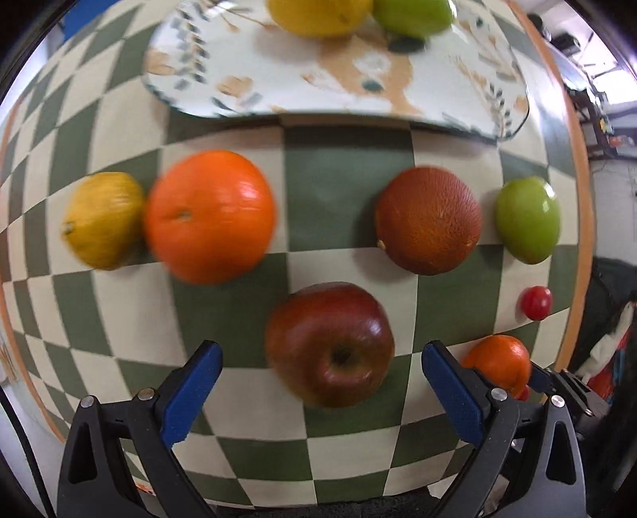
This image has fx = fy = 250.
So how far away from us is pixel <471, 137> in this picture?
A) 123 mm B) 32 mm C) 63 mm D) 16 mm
A) 123 mm
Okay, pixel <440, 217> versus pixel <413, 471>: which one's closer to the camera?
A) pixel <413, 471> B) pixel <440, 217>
B) pixel <440, 217>
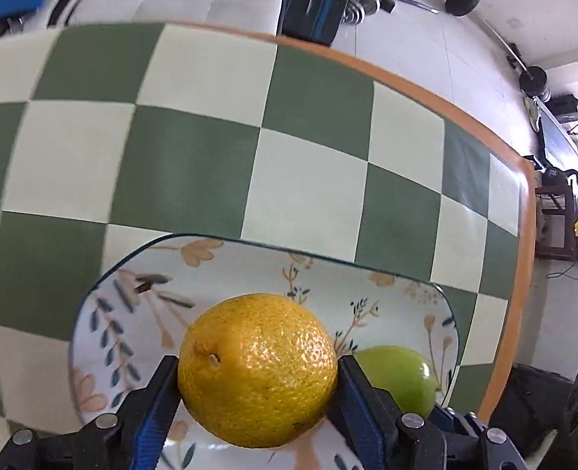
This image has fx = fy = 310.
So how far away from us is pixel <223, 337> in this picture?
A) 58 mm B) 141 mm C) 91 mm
C) 91 mm
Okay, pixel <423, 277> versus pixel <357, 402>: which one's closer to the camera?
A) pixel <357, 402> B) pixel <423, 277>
A) pixel <357, 402>
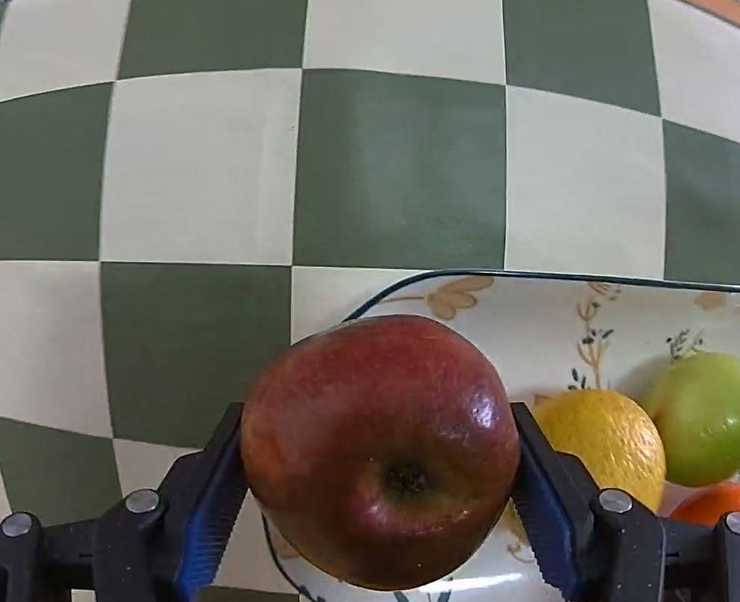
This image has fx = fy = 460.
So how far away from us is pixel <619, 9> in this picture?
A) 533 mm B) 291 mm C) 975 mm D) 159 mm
D) 159 mm
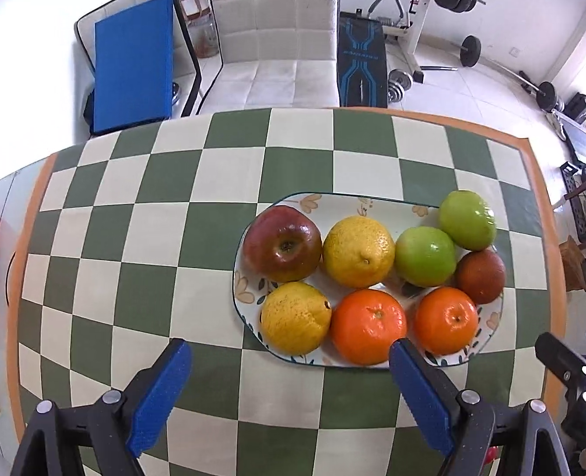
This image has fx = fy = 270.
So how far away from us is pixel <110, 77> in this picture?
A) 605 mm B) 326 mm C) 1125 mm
A) 605 mm
